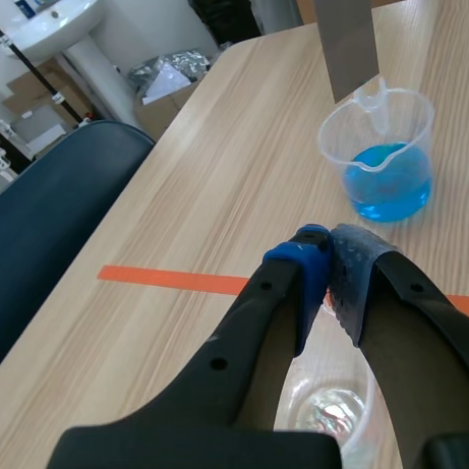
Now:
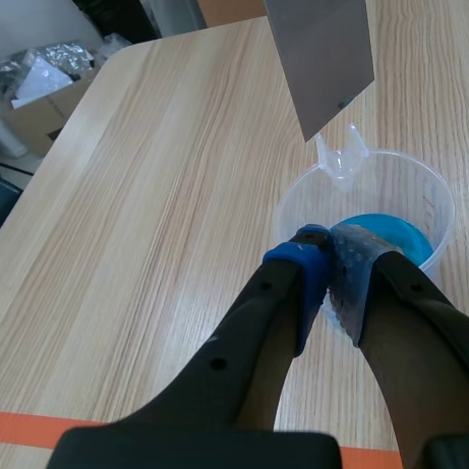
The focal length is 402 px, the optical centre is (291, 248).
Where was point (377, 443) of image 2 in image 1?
hidden
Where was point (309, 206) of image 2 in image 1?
[345, 128]
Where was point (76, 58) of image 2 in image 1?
[196, 63]
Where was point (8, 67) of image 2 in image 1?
[142, 71]
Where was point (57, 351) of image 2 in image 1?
[173, 236]
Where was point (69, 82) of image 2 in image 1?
[188, 84]
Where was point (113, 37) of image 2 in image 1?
[227, 44]
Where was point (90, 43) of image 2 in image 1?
[207, 50]
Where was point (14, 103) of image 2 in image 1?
[144, 100]
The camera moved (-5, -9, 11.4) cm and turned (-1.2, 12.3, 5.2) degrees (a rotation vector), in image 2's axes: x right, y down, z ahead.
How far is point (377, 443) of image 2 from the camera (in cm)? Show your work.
In image 1: hidden, so can't triangulate
Depth ≈ 22.4 cm
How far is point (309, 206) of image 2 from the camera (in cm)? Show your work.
In image 1: (345, 128)
Lens distortion: small
Without the rotation = (345, 128) rotated by (1.2, -12.3, -5.2) degrees = (247, 119)
Disparity in y = 119 − 206 = -87 px
Pixels from centre = 119 − 248 = -129 px
Depth = (focal length × move down − pixels from centre × move ahead) ÷ disparity = (402 × (-9) − (-129) × 11.4) ÷ (-87) = (-3618 − (-1470.6)) ÷ (-87) = -2147.4 ÷ (-87) = 24.7 cm
